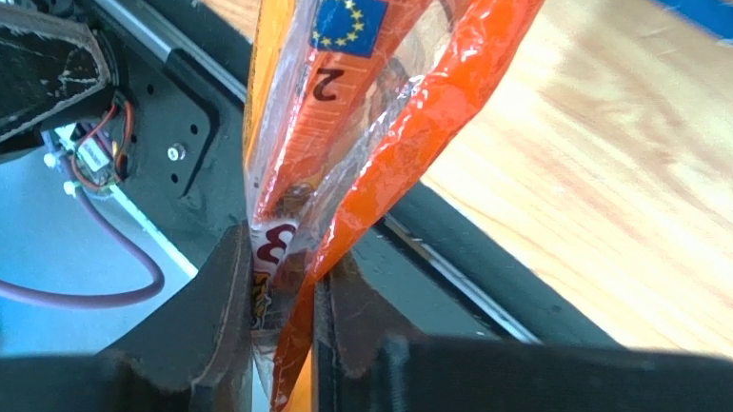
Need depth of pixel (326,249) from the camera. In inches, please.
Around 4.2 inches.

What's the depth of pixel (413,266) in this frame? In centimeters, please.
Around 31.9 centimeters.

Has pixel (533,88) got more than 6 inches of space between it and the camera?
Yes.

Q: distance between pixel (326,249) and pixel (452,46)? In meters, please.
Around 0.040 meters.

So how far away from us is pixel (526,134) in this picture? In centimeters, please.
Around 27.0 centimeters.

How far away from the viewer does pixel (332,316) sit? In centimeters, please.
Around 9.3 centimeters.

